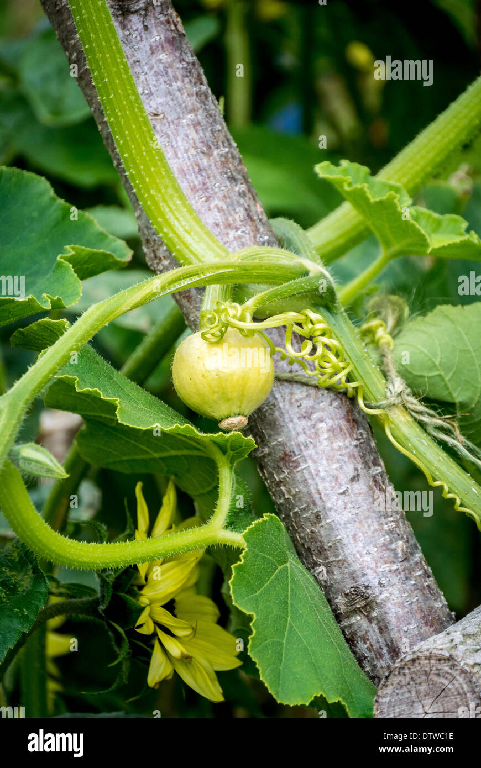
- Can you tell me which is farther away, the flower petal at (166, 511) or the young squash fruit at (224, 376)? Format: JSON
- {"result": "flower petal"}
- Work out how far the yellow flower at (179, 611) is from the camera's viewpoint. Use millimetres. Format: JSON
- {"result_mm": 596}
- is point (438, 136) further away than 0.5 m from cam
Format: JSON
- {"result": true}
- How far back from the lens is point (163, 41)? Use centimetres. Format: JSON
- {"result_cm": 59}
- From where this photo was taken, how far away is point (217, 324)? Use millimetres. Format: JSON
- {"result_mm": 507}
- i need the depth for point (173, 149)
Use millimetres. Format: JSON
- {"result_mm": 584}
